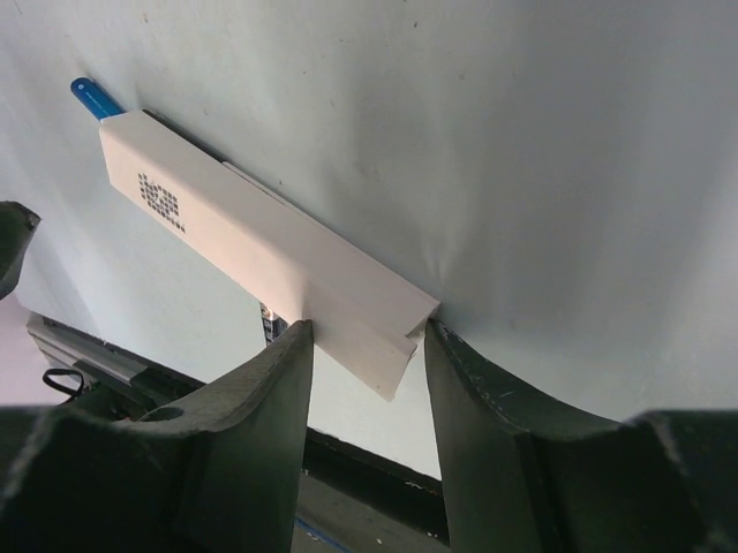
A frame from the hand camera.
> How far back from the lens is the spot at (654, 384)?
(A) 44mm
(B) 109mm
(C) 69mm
B
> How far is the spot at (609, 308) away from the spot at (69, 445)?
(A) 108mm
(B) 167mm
A
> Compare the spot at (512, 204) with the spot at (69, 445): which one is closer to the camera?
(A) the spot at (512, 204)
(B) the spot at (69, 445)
B
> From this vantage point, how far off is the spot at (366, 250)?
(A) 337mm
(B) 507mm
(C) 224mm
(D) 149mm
D
